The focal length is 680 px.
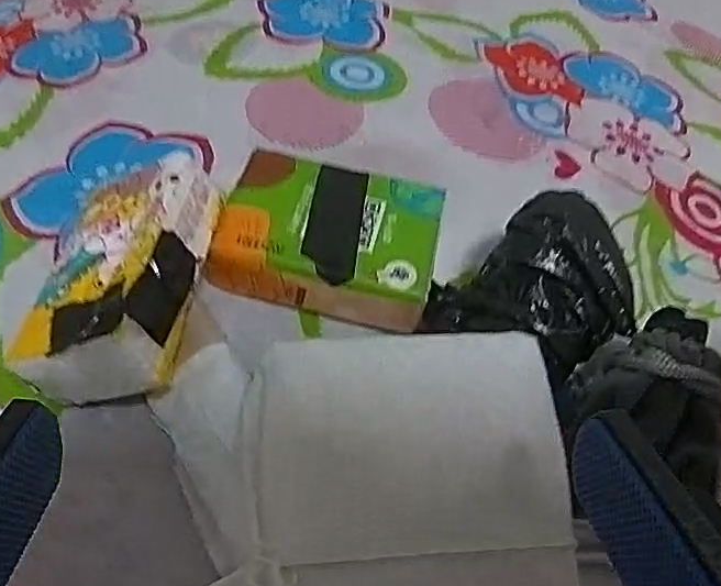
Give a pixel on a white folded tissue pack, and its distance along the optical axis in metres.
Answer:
(406, 518), 0.131 metres

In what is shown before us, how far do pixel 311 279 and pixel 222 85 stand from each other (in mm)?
142

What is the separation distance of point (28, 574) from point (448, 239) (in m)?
0.19

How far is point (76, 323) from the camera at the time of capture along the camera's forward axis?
17.5 centimetres

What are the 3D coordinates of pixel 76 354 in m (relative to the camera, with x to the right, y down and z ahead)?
(-0.077, 0.018, 0.172)

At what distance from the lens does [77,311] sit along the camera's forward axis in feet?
0.58

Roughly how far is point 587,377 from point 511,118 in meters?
0.16

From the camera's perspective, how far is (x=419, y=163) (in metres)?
0.28

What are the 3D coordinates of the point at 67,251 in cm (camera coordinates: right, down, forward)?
(-9.3, -1.2, 20.2)

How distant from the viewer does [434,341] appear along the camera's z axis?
6.34 inches

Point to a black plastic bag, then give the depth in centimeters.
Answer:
[561,272], 20.4 centimeters

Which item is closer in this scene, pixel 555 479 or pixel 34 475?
pixel 34 475

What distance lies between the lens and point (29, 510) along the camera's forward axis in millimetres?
96

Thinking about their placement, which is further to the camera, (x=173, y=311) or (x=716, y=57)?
(x=716, y=57)

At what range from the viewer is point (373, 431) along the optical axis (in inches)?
5.61

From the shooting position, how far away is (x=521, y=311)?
0.658ft

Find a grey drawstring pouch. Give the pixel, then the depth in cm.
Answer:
(658, 387), 18.1 cm

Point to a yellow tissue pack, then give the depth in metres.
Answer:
(117, 298), 0.174 metres

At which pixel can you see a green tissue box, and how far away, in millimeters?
(334, 239), 219 millimeters

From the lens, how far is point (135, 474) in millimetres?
184

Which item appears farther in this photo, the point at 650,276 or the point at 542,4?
the point at 542,4

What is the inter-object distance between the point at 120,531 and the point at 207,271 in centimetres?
9.2
